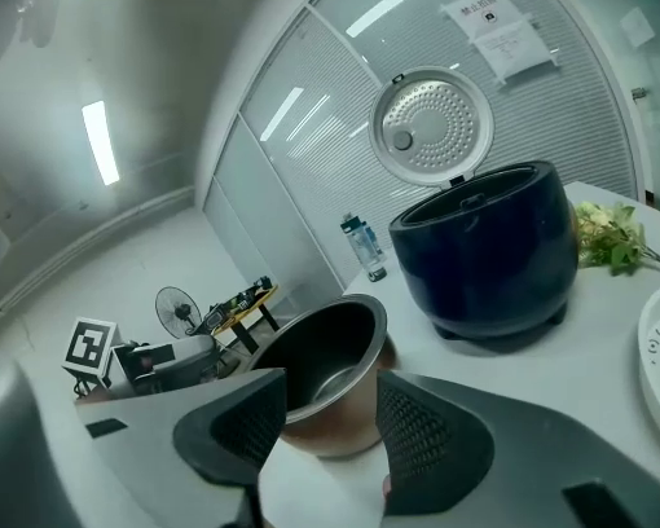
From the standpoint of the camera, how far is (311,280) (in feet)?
6.928

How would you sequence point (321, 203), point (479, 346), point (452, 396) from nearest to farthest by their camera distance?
point (452, 396), point (479, 346), point (321, 203)

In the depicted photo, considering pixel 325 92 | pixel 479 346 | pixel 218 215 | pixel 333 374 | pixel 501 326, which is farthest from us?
pixel 218 215

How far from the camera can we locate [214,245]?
3.098 meters

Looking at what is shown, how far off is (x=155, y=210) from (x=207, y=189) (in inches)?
43.65

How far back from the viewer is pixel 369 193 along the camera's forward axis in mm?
1239

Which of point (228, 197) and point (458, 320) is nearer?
point (458, 320)

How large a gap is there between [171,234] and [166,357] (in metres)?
3.652

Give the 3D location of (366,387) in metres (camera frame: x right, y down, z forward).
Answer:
(0.036, 0.119, 0.167)

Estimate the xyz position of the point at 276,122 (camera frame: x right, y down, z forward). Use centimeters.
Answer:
(-42.1, -113.2, 134.4)

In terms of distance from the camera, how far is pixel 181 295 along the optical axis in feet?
7.317

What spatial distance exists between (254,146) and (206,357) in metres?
1.929

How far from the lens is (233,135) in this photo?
167.2 cm

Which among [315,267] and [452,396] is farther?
[315,267]

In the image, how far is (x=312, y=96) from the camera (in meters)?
1.081

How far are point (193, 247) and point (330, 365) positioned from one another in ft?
11.466

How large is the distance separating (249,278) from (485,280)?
3.351 metres

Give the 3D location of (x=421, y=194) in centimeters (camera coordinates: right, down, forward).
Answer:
(52.6, -40.4, 104.5)

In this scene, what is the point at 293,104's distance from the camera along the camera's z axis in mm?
1184

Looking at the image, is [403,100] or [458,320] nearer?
[458,320]

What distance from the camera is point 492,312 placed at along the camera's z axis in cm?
18.9

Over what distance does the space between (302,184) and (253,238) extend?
1.216m

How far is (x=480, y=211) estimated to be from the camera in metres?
0.162
